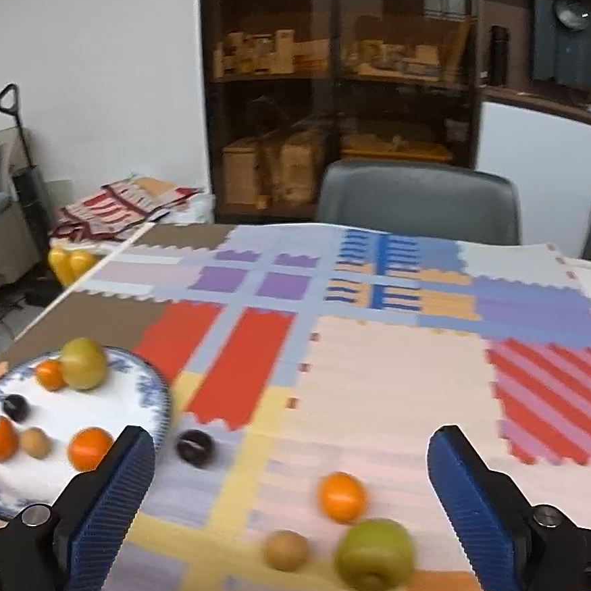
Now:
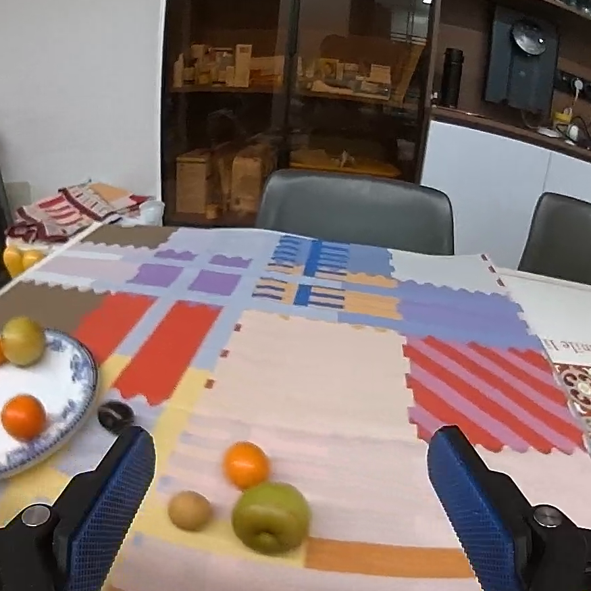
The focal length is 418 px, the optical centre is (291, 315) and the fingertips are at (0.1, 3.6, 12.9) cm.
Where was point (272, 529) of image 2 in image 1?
[380, 572]
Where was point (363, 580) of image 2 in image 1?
out of view
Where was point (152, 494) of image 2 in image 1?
[240, 531]
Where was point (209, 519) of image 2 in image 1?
[306, 558]
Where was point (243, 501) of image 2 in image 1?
[344, 539]
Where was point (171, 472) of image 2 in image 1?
[260, 506]
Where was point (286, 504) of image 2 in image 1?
[394, 544]
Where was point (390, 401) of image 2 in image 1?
[479, 414]
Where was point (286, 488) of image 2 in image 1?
[388, 523]
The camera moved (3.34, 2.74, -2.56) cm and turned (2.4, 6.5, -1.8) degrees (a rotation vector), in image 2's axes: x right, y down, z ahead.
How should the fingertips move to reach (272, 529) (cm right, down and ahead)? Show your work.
Same point in image 1: (380, 572)
Lens distortion: too large to triangulate
Depth by eye ≈ 22.2 cm
Right of the camera ≈ -1.1 cm
Down from the camera ≈ 12.6 cm
From the fingertips = (right, down, depth) − fingertips = (-1.1, 12.6, 22.2) − (0.1, 3.6, 12.9) = (-1.2, 9.0, 9.3) cm
Between the fingers? no
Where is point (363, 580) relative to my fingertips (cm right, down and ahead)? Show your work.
Same point in image 1: out of view, so can't triangulate
Depth by eye ≈ 22.6 cm
Right of the camera ≈ 4.6 cm
Down from the camera ≈ 17.0 cm
From the fingertips = (right, down, depth) − fingertips = (4.6, 17.0, 22.6) − (0.1, 3.6, 12.9) = (4.5, 13.4, 9.7) cm
Between the fingers? no
